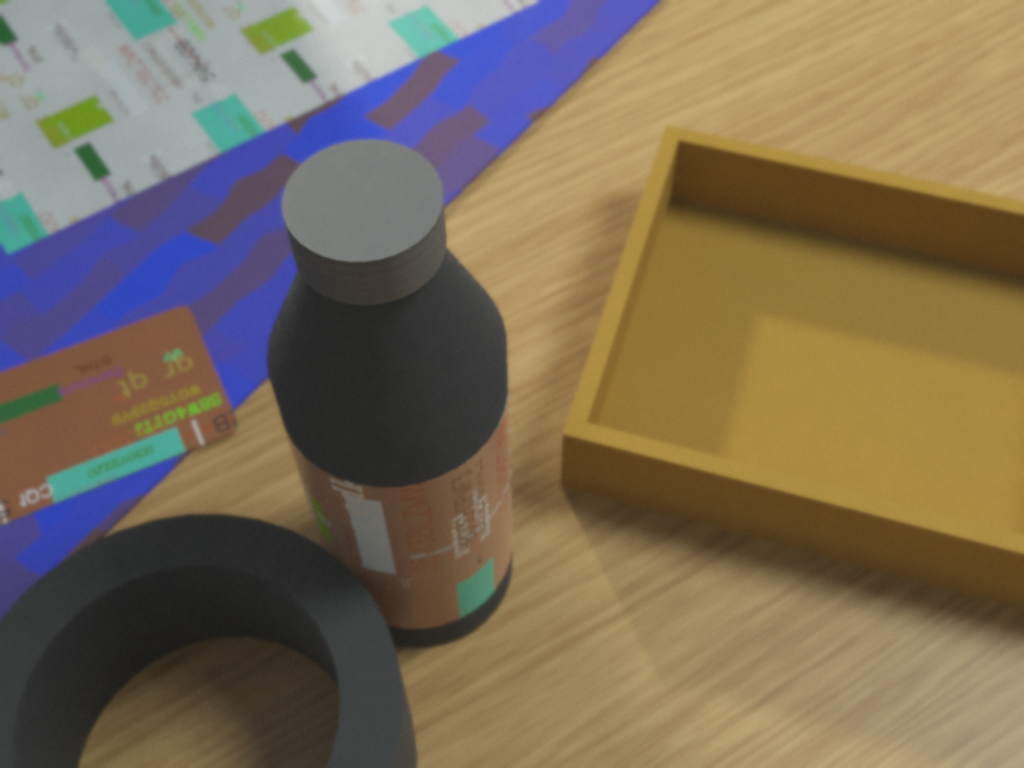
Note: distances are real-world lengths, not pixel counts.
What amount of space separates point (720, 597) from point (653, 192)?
13.0 cm

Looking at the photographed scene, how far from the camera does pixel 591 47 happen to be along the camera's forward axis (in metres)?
0.48

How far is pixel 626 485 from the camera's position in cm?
36.9

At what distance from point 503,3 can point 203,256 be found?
0.16 m

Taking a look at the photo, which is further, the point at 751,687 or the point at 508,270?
the point at 508,270

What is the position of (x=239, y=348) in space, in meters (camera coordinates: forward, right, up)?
(0.408, -0.088, 0.011)

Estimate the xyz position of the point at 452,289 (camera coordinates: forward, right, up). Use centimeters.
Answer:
(25.3, -1.2, 1.9)

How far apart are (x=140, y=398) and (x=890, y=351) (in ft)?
0.78

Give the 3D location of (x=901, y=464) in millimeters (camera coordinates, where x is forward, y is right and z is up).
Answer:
(381, 117, -24)

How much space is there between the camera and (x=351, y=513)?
289 mm

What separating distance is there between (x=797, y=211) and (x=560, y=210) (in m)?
0.08

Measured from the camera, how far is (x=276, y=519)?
14.83 inches

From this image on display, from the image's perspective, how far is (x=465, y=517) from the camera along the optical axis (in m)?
0.30

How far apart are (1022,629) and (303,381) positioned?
0.22 metres

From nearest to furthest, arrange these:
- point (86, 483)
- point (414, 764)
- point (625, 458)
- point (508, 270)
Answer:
point (414, 764)
point (625, 458)
point (86, 483)
point (508, 270)

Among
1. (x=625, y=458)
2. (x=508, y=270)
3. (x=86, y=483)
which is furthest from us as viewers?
(x=508, y=270)

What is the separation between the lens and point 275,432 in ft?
1.29

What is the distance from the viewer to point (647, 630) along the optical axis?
0.36 m

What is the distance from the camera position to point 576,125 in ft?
1.52

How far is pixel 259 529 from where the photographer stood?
1.055 feet

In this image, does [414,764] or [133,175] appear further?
[133,175]

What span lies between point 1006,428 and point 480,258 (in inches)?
6.97
